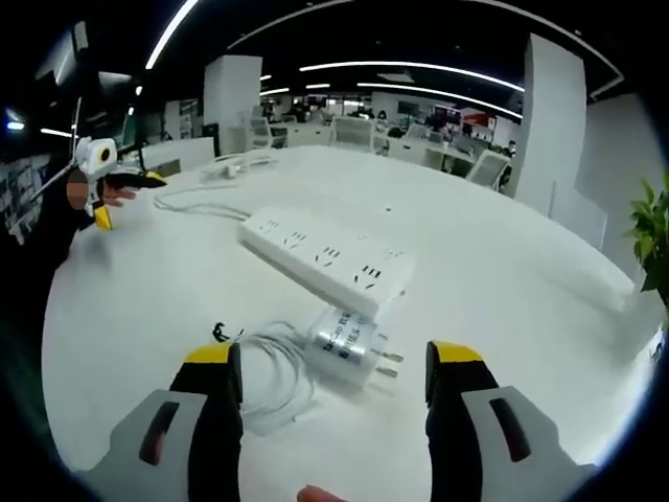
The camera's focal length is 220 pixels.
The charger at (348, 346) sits 124 mm from the camera.
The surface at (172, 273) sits 217 mm from the camera.
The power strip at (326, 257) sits 213 mm from the camera.
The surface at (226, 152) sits 3928 mm from the camera.
